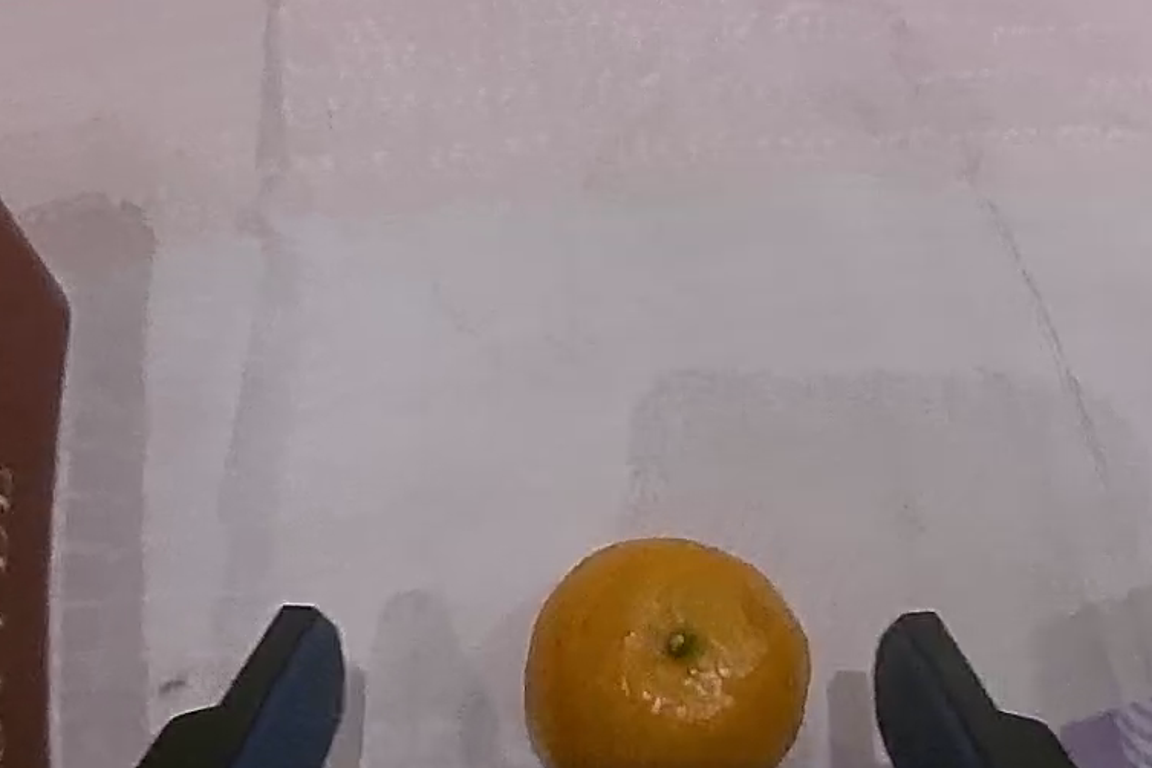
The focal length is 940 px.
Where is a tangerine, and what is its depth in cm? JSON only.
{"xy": [664, 667], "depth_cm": 11.5}
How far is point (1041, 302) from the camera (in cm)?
18.1
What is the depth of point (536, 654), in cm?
12.4
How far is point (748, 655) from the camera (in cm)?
11.7
